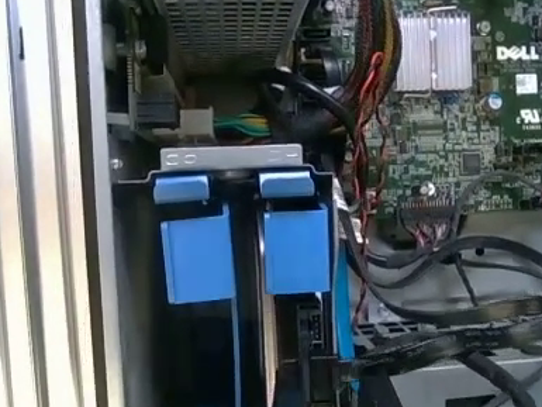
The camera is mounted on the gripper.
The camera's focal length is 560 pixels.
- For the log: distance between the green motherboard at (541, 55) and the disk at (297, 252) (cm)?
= 23.7
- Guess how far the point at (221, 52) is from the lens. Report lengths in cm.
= 25.6
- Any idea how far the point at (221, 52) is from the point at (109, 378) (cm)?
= 15.5
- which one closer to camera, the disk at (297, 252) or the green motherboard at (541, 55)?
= disk
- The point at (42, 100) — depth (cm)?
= 31.2
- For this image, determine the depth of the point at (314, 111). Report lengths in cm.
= 25.5
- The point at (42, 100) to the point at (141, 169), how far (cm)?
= 16.1
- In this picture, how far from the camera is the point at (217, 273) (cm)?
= 17.3
